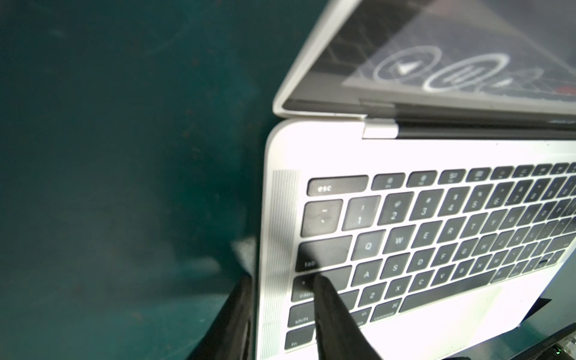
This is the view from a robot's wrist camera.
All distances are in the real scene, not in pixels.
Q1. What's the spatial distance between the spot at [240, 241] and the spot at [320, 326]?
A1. Roughly 49 mm.

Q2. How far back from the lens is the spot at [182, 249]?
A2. Roughly 77 mm.

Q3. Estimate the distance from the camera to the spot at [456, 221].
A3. Roughly 112 mm.

